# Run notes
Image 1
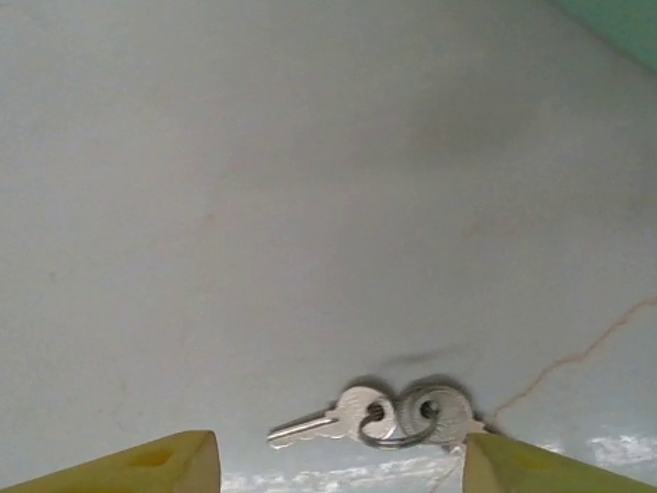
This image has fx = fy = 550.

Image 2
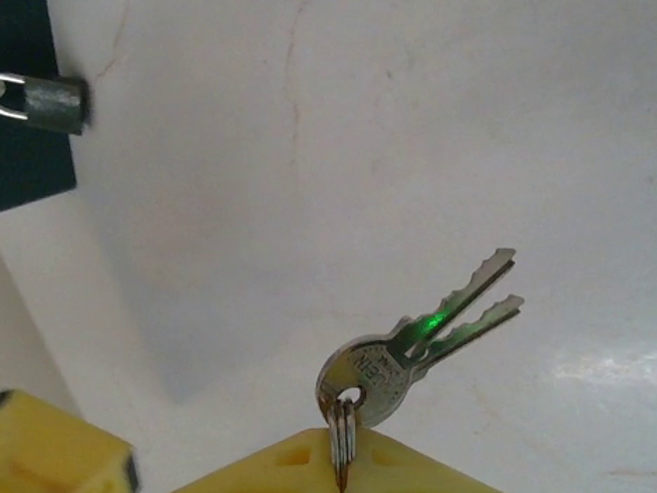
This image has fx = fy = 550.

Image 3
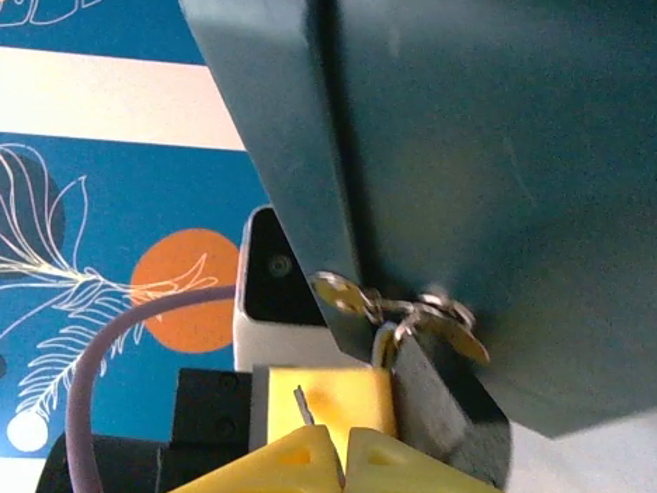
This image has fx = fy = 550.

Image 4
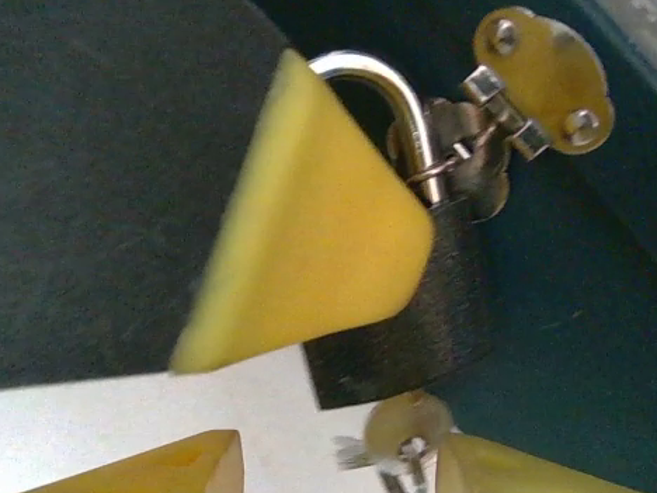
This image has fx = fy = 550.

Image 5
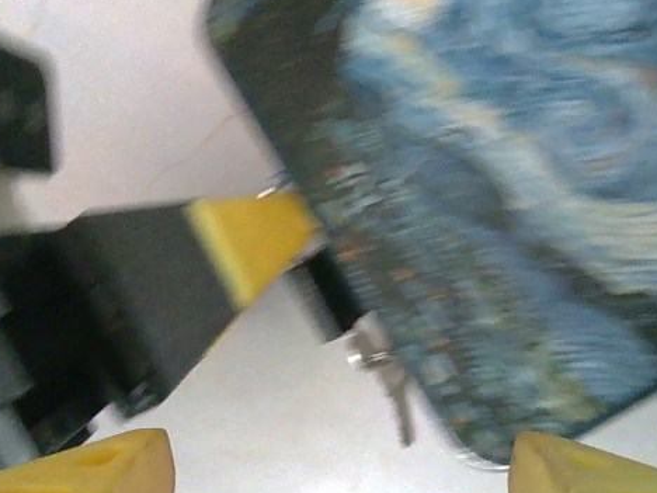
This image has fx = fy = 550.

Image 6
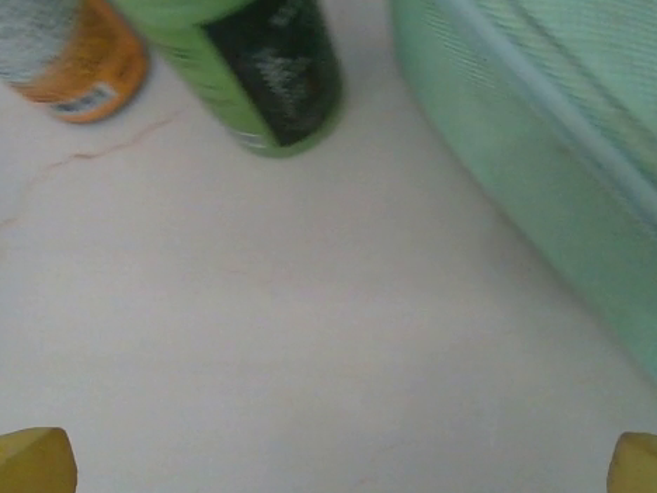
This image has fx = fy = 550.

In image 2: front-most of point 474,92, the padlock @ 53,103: point 474,92
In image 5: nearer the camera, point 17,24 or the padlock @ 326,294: the padlock @ 326,294
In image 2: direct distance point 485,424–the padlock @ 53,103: 259 millimeters
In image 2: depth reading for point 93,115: 304 millimeters
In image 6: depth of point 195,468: 185 millimeters
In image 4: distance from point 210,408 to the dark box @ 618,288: 135 millimeters
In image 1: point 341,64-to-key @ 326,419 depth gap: 21 millimeters
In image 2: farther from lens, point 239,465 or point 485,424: point 485,424
